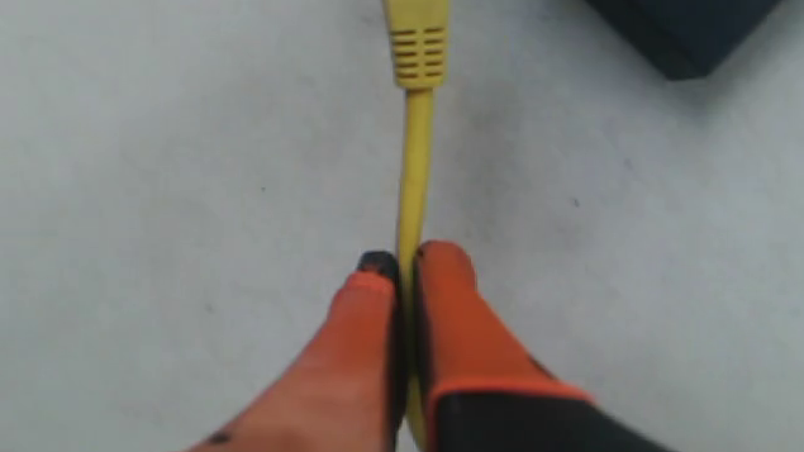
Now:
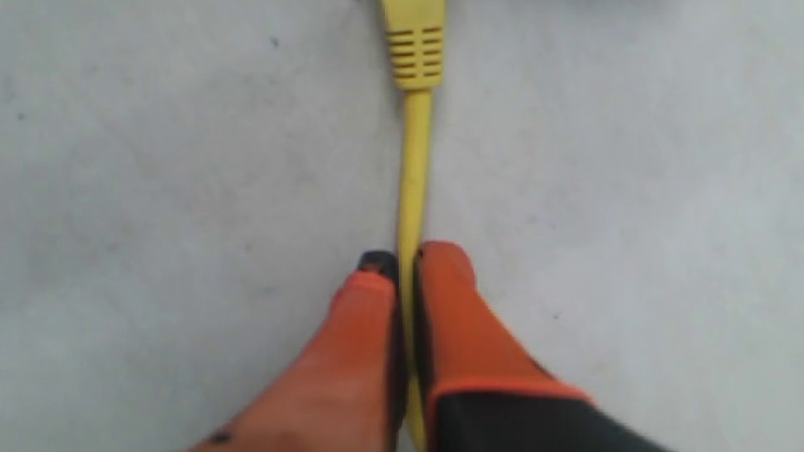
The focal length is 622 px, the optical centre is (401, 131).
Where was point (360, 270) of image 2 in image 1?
on the gripper
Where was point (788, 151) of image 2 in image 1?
out of view
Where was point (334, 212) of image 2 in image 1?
[626, 312]
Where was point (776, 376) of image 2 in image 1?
out of view
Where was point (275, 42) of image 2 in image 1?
[568, 199]
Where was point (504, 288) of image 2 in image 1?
[770, 361]
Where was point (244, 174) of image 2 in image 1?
[559, 290]
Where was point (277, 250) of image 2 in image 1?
[589, 342]
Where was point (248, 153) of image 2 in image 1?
[560, 276]
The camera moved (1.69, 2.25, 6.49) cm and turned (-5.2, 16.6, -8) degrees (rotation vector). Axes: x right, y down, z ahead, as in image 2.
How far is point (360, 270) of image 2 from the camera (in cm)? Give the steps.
Same point in image 1: it moves with the camera, so can't triangulate
Estimated depth ≈ 10.6 cm
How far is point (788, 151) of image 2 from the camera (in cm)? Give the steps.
Same point in image 1: out of view, so can't triangulate
Estimated depth ≈ 15.2 cm
